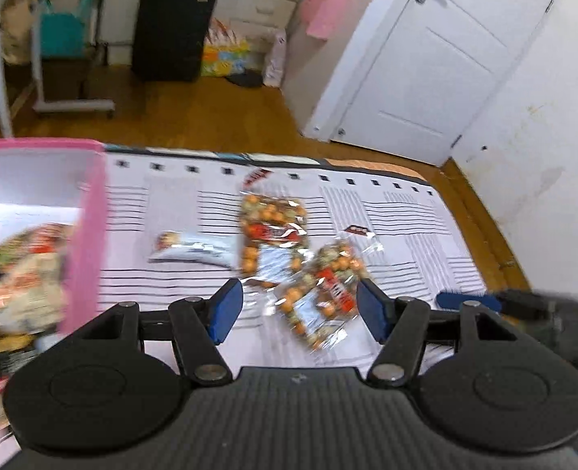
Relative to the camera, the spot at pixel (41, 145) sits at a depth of 0.235 m.
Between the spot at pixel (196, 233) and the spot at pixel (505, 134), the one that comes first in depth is the spot at pixel (196, 233).
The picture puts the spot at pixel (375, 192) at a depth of 0.540 m.
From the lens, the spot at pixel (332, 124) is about 1.349 m away.
